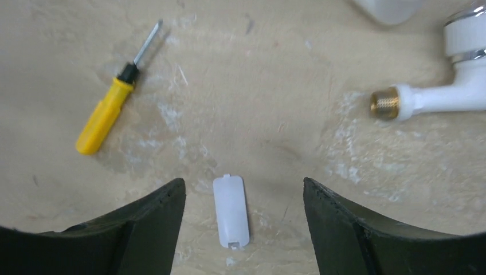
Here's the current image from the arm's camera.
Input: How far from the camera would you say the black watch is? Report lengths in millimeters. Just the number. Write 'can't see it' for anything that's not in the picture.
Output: can't see it
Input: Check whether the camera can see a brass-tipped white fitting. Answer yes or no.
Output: yes
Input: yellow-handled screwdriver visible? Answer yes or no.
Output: yes
